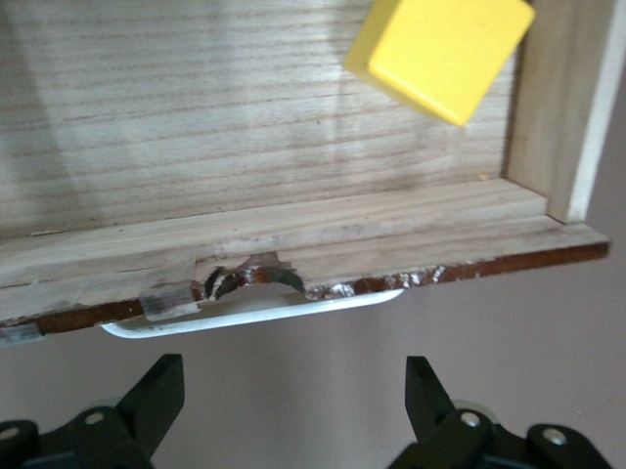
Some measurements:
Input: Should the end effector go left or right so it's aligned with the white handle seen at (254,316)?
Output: left
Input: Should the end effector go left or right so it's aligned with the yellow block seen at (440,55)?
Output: right
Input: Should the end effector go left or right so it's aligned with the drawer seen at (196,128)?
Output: left
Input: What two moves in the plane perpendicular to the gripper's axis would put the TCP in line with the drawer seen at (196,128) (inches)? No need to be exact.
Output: left: 2in; up: 4in
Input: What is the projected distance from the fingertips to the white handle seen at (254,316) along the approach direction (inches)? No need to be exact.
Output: ~2in
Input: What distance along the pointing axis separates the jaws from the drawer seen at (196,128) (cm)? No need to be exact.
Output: ~3cm
